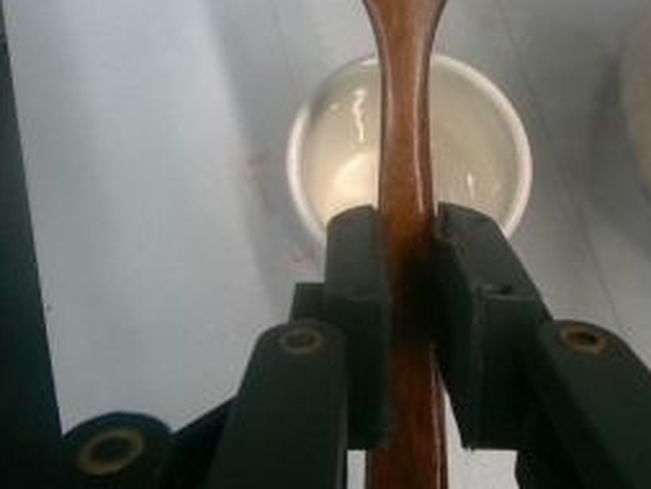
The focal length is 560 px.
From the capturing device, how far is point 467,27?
0.22m

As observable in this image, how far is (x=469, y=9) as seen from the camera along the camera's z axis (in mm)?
225

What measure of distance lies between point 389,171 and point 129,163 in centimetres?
15.2

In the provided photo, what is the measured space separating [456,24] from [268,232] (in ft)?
0.38

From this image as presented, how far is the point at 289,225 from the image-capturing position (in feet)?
0.69

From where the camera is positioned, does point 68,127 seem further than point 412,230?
Yes

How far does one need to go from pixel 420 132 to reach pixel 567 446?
0.05 m

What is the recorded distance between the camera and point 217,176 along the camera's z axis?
0.21 meters

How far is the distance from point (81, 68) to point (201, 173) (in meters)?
0.07

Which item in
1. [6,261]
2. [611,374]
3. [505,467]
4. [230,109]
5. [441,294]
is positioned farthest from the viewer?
[6,261]

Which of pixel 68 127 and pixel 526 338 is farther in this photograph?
pixel 68 127

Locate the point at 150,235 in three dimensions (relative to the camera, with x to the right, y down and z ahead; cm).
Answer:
(-6.5, -0.4, 21.2)

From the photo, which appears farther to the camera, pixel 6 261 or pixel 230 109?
pixel 6 261

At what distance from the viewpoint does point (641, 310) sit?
0.654 ft

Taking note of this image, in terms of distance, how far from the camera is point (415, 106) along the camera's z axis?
0.302ft

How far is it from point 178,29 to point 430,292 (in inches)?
7.16

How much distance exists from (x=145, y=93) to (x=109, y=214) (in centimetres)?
5.0

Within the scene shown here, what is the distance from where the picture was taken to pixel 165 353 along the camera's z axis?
0.667 feet

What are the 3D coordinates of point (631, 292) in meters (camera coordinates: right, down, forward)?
(0.113, 0.018, 0.201)

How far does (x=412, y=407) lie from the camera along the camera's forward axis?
0.09 meters

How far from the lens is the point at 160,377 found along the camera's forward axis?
0.20 metres

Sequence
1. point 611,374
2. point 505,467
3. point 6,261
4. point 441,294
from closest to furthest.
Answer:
point 611,374 < point 441,294 < point 505,467 < point 6,261

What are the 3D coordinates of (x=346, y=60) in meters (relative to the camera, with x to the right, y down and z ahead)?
(0.009, -0.074, 0.223)
